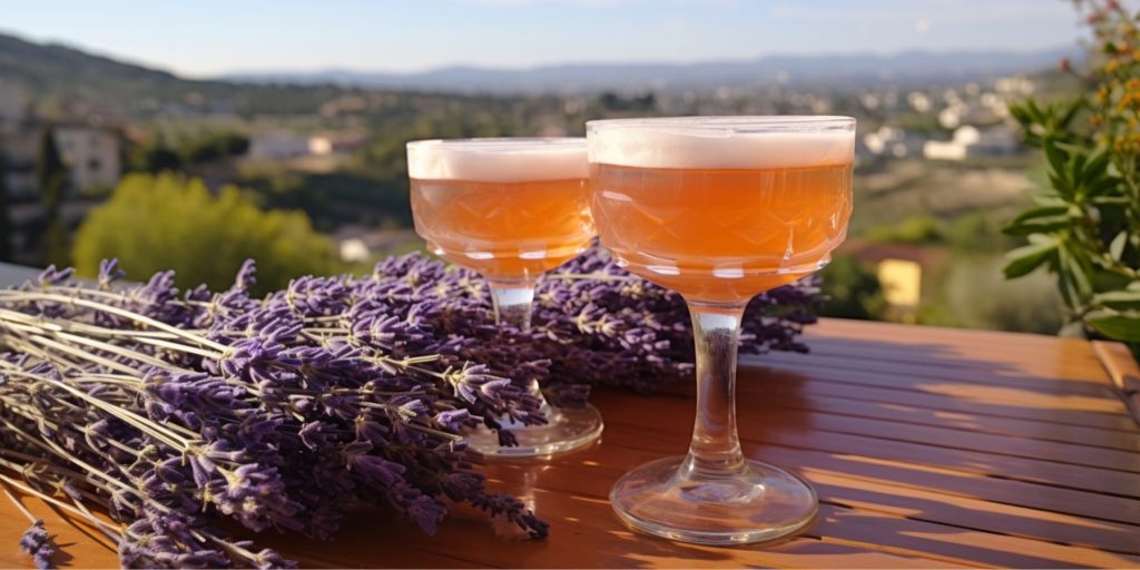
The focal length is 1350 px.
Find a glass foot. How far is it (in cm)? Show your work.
Position in the image: (713, 503)
Endpoints: (610, 499), (815, 508)
Apparent span = sqrt((815 - 610)**2 + (508 - 499)**2) = 205 px
Real span ~ 7.3 cm
Distance from the camera = focal length * real span / apparent span = 1350 * 7.3 / 205 = 48.1 cm
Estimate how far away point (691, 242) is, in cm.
46.4
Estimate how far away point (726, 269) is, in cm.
46.7
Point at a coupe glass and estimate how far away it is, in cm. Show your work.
Position in the image: (717, 264)
Endpoints: (710, 540), (724, 120)
Apparent span = sqrt((724 - 710)**2 + (540 - 120)**2) = 420 px
Real span ~ 14.6 cm
Distance from the camera = focal length * real span / apparent span = 1350 * 14.6 / 420 = 46.9 cm
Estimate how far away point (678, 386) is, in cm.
63.7
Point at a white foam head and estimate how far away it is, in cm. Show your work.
Position in the image: (723, 141)
Endpoints: (590, 141), (853, 139)
Apparent span = sqrt((853 - 590)**2 + (141 - 139)**2) = 263 px
Real span ~ 8.8 cm
Distance from the camera = focal length * real span / apparent span = 1350 * 8.8 / 263 = 45.2 cm
